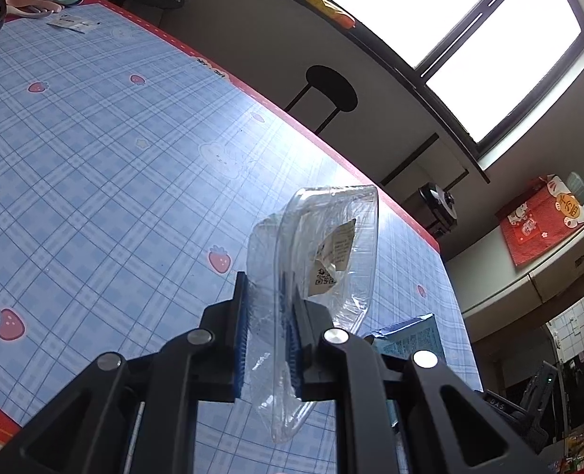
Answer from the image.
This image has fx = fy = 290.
What depth does the camera see pixel column 436, row 132 at?

132.5 centimetres.

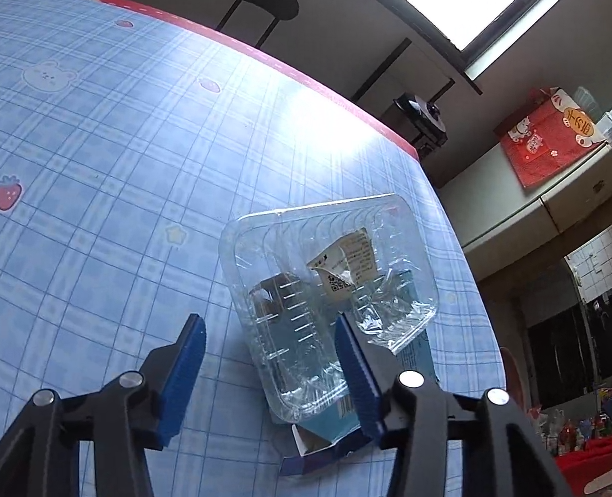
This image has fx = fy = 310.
What depth does the camera see pixel column 466, row 338 at?

33.7 centimetres.

